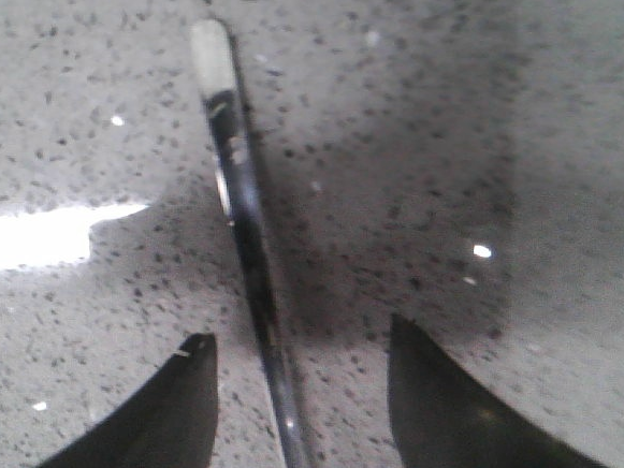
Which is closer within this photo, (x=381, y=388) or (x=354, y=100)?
(x=354, y=100)

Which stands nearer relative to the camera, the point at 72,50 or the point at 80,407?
the point at 72,50

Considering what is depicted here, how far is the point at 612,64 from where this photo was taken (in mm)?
131

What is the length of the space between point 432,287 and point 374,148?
4.1 cm

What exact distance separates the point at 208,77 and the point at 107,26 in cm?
2.5

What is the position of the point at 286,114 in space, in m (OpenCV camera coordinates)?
(-0.006, -0.029, 0.127)

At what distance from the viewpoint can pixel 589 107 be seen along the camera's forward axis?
0.439ft

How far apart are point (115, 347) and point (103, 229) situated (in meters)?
0.03

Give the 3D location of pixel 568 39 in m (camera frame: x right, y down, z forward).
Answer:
(0.061, -0.047, 0.129)

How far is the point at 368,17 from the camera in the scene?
0.405 ft

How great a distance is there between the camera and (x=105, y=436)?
0.07m

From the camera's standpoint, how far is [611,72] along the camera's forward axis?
132mm

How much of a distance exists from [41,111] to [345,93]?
7.2cm

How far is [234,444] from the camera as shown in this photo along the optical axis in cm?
15.2

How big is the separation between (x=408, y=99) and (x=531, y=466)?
8.8cm

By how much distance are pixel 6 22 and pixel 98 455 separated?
98 millimetres

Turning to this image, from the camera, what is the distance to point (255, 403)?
14.9 centimetres

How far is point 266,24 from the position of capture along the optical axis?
12.2 centimetres

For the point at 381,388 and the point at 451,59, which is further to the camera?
the point at 381,388

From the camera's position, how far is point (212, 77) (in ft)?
0.41

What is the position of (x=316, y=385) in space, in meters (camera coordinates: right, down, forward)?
(0.001, 0.043, 0.149)

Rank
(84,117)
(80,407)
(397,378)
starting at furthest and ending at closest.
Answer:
(80,407)
(84,117)
(397,378)

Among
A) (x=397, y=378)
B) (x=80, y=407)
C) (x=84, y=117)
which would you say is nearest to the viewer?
(x=397, y=378)
